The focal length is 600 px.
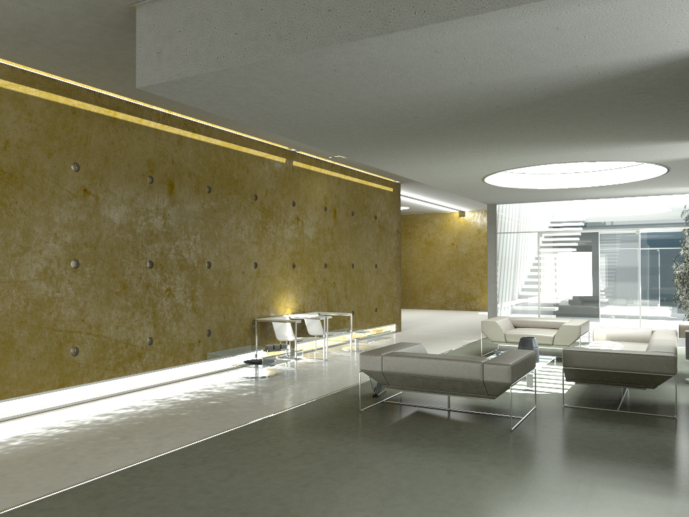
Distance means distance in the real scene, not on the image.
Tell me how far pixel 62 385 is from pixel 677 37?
597 cm

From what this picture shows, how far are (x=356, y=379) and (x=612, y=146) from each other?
402cm

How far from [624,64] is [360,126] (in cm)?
232

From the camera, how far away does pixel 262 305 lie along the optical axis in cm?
891

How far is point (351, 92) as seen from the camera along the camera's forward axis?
4426 mm

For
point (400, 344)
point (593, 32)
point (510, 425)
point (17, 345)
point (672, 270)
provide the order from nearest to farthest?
point (593, 32)
point (510, 425)
point (17, 345)
point (400, 344)
point (672, 270)

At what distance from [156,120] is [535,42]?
16.4 feet

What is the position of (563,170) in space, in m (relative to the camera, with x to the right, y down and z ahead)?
(3.54, -1.42, 9.64)

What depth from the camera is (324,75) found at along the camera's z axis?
4.02 meters

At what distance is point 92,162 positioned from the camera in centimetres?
634

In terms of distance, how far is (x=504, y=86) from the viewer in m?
4.29

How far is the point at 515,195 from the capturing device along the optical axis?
1068cm

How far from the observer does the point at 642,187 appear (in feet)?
31.7

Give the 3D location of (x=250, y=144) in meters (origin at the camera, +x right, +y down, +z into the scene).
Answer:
(-1.37, -1.66, 8.70)

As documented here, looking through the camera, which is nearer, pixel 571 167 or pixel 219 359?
pixel 219 359

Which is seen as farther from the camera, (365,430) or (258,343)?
(258,343)

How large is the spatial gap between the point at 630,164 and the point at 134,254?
718cm

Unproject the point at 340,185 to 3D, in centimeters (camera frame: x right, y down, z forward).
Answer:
(-8, -134, 1099)

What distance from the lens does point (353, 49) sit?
3.56 metres

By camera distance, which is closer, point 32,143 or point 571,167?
point 32,143

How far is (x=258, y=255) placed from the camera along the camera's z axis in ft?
28.9

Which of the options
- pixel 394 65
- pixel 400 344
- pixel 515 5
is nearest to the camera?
pixel 515 5

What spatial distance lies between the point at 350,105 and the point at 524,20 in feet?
6.10
